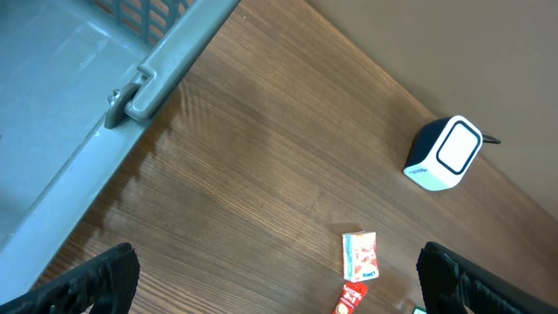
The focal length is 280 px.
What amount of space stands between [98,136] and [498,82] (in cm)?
57.4

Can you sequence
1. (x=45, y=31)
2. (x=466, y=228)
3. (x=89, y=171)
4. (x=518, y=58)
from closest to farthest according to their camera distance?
(x=89, y=171)
(x=45, y=31)
(x=518, y=58)
(x=466, y=228)

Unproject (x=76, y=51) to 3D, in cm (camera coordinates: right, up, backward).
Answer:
(-26.1, 13.7, -35.8)

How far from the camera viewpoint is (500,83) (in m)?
0.469

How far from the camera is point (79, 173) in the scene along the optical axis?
0.201 meters

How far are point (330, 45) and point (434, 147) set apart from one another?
0.256m

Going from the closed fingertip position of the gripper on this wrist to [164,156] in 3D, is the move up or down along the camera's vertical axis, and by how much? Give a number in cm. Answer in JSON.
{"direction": "up", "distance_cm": 3.5}

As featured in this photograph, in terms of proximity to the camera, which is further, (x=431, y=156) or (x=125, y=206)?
(x=431, y=156)

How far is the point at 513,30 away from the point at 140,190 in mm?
554

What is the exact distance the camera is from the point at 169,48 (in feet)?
0.663

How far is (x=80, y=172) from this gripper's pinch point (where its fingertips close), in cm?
17.9

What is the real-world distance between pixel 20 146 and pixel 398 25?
55.6 cm

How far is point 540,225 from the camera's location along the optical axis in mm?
675

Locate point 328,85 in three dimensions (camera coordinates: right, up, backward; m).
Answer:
(0.084, 0.128, -0.499)

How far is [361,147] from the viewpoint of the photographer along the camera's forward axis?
0.505 metres

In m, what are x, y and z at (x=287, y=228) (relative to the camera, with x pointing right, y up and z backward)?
(0.010, -0.108, -0.431)

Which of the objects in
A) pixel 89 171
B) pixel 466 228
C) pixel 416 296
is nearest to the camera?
pixel 89 171

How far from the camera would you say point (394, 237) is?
505 mm

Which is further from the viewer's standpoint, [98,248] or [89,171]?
[98,248]

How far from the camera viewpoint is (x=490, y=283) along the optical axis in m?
0.065

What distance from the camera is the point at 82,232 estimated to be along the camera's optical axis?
1.093 feet

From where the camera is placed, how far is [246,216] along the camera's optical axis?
0.410m

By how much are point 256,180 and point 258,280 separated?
0.466 feet

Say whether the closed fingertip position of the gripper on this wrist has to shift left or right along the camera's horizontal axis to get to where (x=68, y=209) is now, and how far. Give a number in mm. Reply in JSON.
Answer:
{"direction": "left", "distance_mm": 148}

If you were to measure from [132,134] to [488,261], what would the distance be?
70.8 cm

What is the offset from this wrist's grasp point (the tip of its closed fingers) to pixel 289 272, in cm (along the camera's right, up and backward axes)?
(1.3, -13.8, -32.7)

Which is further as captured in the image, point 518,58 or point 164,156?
point 518,58
